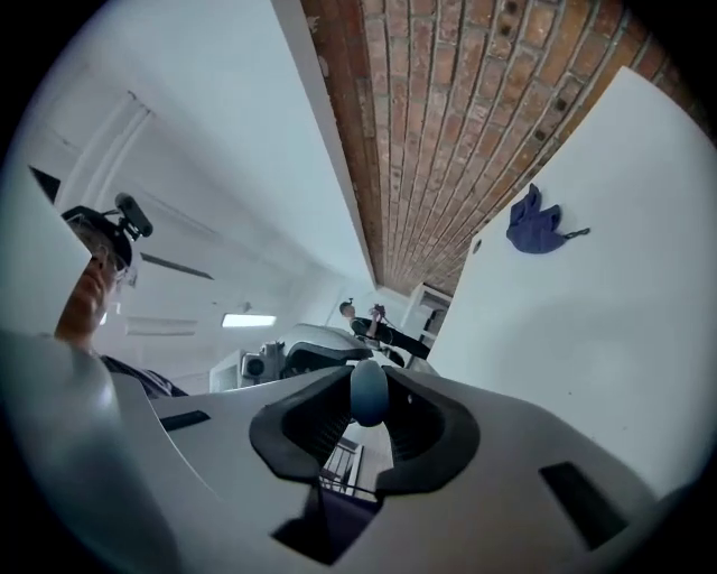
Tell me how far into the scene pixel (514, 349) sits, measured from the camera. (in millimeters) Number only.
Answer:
232
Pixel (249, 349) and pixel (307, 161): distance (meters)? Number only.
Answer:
4.099
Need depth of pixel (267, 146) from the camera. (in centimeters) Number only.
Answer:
59.1
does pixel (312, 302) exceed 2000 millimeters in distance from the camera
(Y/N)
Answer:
Y.
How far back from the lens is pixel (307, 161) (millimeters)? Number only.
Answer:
628
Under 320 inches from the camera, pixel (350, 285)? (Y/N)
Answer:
Y.
